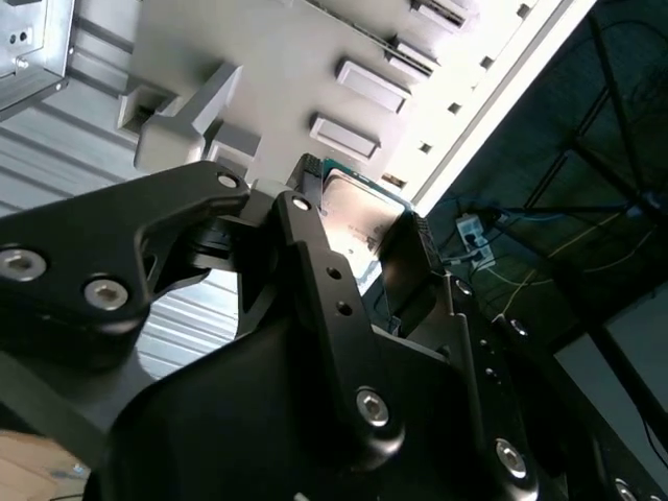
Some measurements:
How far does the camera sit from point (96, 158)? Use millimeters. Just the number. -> 364
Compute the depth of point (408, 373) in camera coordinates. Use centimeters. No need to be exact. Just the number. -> 9
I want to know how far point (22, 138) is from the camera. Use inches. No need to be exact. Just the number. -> 14
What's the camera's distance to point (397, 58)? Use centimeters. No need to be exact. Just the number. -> 28
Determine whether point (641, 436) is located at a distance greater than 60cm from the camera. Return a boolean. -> true
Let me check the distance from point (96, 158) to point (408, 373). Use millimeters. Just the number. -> 374
